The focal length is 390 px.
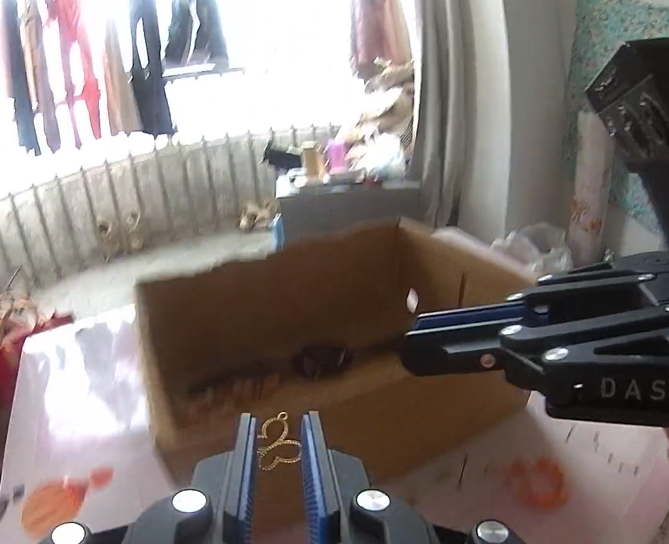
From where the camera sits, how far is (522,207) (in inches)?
59.24

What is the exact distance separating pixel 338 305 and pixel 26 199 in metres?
1.98

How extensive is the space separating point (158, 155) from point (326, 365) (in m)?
1.94

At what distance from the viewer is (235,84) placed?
1968mm

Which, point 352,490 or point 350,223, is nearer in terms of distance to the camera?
point 352,490

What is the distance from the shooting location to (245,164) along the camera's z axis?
2.17 meters

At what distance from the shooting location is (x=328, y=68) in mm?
2188

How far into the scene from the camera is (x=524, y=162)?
1.43 meters

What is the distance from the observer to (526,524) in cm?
19.3

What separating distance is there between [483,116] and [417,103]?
0.27m

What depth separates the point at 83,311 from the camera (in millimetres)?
1384

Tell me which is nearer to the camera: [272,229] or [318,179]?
[318,179]

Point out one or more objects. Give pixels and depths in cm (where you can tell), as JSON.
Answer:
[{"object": "open cardboard box", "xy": [337, 409], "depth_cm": 17.7}, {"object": "gold openwork butterfly pendant", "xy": [276, 447]}]

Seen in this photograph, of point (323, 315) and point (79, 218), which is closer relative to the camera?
point (323, 315)

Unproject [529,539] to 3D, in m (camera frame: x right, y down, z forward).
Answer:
(0.134, 0.159, 0.183)

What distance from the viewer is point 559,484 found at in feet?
0.72

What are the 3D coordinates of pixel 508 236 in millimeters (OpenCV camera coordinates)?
(684, -157, 1422)

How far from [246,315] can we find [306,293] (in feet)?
0.21
